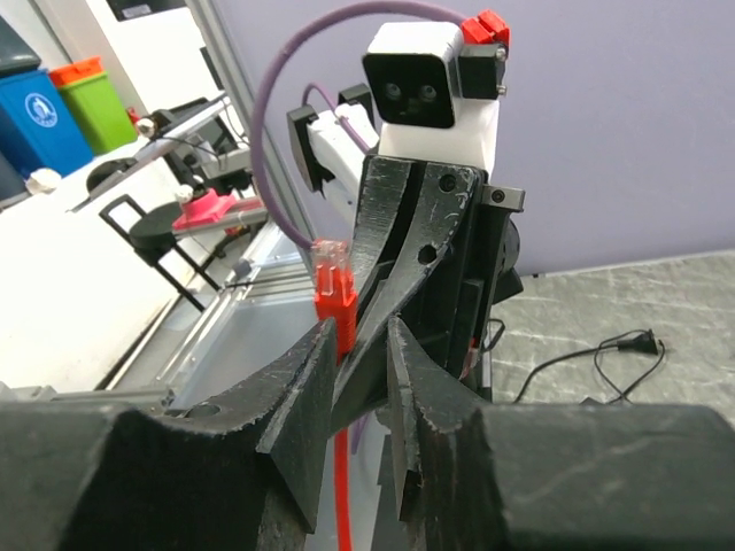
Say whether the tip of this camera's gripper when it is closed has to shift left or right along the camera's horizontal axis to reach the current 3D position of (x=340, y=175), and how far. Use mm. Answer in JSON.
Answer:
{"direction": "left", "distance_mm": 30}

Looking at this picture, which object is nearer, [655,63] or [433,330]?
[433,330]

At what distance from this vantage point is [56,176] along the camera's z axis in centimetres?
229.6

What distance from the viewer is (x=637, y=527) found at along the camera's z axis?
1.13 inches

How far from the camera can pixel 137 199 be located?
2507 mm

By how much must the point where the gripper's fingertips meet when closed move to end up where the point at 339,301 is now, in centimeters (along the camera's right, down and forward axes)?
(-0.7, -0.9, 0.5)

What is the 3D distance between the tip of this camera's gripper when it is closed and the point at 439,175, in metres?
0.082

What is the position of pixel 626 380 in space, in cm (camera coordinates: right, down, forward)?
(28.8, 12.4, 51.6)

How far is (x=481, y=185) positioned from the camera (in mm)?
201

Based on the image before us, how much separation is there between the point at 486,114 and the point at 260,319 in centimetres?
72.4

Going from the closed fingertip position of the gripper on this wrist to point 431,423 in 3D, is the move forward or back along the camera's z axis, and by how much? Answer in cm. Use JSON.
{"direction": "back", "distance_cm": 8.6}

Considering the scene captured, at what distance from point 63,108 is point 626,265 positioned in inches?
111.48

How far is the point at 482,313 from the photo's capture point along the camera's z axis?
217mm

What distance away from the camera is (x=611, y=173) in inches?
25.86

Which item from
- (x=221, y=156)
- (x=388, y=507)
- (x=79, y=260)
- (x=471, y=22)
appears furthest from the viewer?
(x=79, y=260)

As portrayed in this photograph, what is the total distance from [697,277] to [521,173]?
0.280m

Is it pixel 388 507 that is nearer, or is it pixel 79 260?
pixel 388 507

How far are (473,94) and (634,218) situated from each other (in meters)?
0.594

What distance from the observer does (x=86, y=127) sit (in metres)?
2.569

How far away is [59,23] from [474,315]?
3.352m

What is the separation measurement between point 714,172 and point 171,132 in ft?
2.688

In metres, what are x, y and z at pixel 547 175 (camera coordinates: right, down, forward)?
(0.257, -0.148, 0.677)

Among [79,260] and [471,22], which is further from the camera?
[79,260]

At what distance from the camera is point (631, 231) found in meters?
0.698

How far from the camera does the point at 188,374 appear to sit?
780 mm

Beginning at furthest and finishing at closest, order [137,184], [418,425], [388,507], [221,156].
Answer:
[137,184], [221,156], [388,507], [418,425]

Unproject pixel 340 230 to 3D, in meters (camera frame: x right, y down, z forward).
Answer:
(-0.061, -0.074, 0.779)
